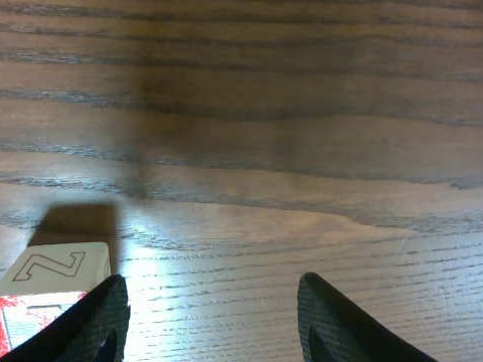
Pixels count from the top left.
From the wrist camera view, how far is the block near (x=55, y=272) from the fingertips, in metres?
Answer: 0.051
